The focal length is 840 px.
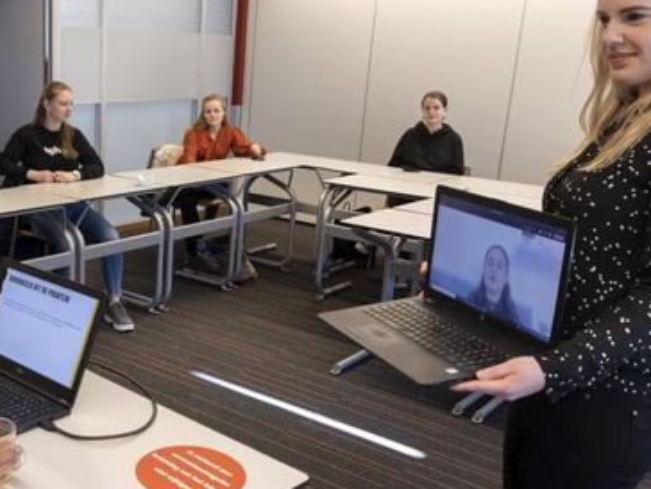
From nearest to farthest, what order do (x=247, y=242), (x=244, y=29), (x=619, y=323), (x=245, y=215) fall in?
(x=619, y=323), (x=245, y=215), (x=247, y=242), (x=244, y=29)

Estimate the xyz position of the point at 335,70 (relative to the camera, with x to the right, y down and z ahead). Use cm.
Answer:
(2, -148, 762)

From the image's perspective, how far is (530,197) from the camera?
537cm

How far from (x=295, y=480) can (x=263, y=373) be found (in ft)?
8.58

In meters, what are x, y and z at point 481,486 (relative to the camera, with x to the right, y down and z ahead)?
(0.54, 0.88, 3.16)

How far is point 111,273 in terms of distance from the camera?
479 centimetres

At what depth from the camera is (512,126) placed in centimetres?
693

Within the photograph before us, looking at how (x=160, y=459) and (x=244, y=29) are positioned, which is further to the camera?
(x=244, y=29)

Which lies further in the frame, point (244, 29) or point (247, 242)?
point (244, 29)

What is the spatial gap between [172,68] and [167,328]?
3314 millimetres

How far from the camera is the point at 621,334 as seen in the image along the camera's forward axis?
1.33 metres

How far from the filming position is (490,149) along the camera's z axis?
7034 millimetres

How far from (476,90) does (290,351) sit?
3.39 meters

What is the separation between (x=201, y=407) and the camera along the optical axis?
3528 millimetres

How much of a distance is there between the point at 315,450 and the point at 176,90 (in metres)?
4.75

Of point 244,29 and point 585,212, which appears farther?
point 244,29

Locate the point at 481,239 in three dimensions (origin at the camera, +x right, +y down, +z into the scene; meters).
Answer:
(0.27, 0.00, 1.67)

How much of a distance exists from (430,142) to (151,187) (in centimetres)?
246

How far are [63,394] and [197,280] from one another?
405 cm

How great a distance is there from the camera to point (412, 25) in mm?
7224

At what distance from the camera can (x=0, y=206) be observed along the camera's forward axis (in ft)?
12.6

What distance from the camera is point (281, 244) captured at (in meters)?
6.83

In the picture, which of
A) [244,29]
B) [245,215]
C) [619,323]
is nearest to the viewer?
[619,323]
